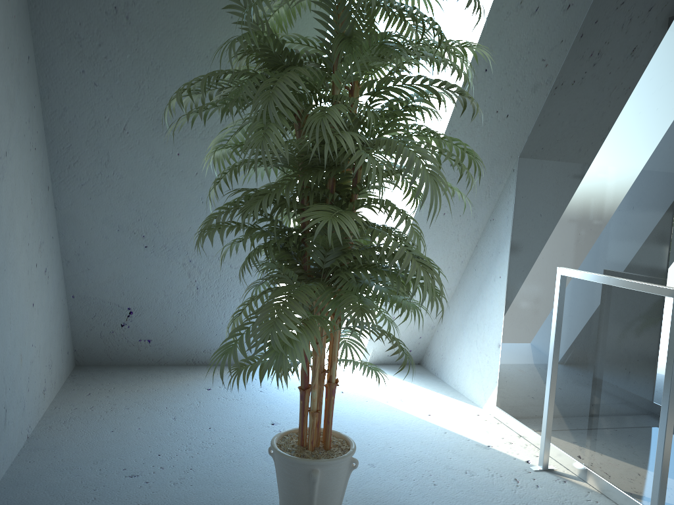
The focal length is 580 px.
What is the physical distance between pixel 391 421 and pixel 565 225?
1259 mm

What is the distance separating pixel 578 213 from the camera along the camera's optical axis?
250 centimetres

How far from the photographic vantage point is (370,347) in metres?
3.85

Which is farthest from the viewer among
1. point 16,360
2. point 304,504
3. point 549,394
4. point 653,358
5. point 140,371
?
point 140,371

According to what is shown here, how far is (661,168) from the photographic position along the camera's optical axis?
208 cm

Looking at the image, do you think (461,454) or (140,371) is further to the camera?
(140,371)

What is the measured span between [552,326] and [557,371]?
280mm

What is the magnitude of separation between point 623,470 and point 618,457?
47mm

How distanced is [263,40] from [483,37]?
3.90 ft

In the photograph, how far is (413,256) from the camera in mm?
1590

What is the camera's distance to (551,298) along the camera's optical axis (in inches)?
105

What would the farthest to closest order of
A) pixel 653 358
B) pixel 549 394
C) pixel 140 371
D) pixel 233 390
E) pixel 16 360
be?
pixel 140 371, pixel 233 390, pixel 549 394, pixel 16 360, pixel 653 358

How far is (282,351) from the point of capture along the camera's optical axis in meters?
1.43

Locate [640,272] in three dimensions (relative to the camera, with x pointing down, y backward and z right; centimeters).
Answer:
(7, -215, 112)

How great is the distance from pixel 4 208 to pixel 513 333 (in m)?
2.31

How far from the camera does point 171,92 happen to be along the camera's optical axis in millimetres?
2453

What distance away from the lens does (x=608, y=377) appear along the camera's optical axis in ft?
7.49

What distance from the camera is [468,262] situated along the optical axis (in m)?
3.44

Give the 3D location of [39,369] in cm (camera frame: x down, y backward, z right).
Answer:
(52, -258, -132)

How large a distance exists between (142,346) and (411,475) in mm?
1883

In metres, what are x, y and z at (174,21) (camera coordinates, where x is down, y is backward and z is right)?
(-0.90, -2.26, -0.63)

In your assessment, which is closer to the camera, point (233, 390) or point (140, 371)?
point (233, 390)

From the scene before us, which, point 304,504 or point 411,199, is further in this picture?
point 411,199
